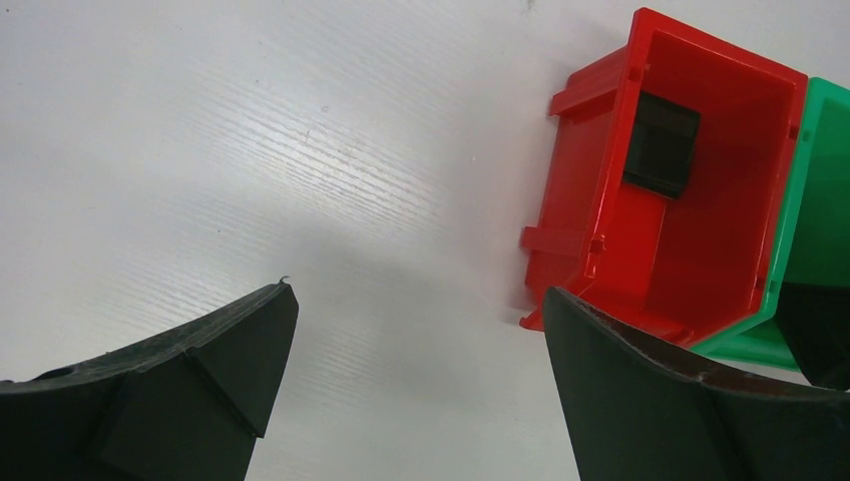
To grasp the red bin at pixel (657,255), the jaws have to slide right.
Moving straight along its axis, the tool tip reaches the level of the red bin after 113 mm.
